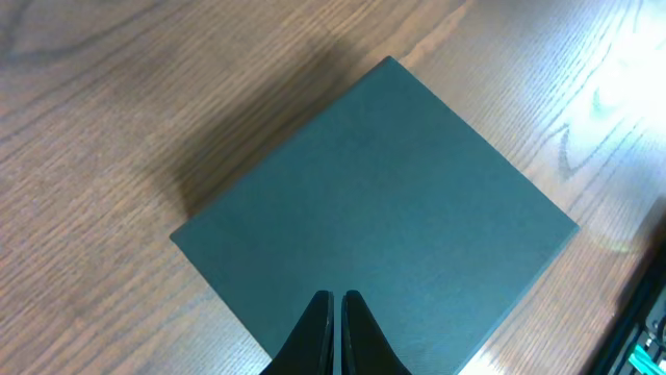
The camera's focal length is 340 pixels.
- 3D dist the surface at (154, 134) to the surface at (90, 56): 8 cm
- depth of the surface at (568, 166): 40 cm
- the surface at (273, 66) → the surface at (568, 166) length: 36 cm
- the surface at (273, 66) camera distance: 32 cm
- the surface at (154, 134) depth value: 29 cm
